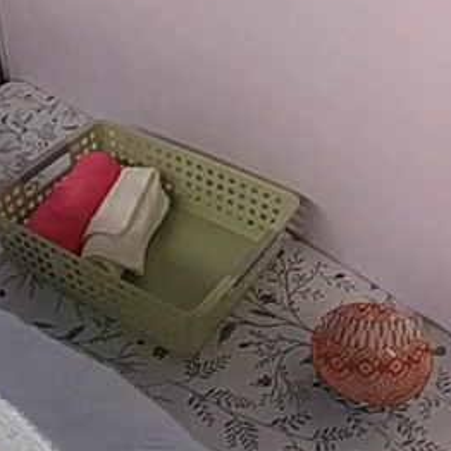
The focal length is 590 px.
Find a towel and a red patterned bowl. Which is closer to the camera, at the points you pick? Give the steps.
Towel: at (62, 216), depth ≈ 62.9 cm
Red patterned bowl: at (372, 355), depth ≈ 56.8 cm
Comparison: 56.8 < 62.9
Answer: red patterned bowl
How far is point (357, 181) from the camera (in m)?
0.59
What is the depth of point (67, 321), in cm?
61.0
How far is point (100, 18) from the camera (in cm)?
71.8
